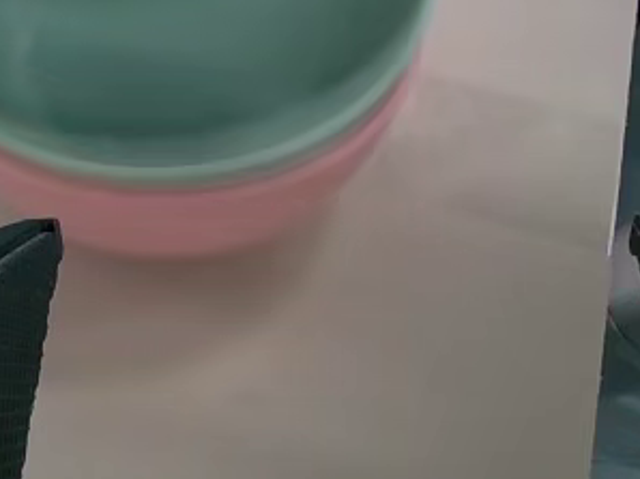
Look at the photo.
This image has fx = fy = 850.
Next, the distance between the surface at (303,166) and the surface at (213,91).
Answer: 8.1 cm.
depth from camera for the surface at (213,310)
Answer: 22.4 cm.
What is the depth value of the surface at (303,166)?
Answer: 19.3 cm.
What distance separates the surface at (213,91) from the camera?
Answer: 26.2 cm.
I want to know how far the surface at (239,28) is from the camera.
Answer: 26.8 cm.
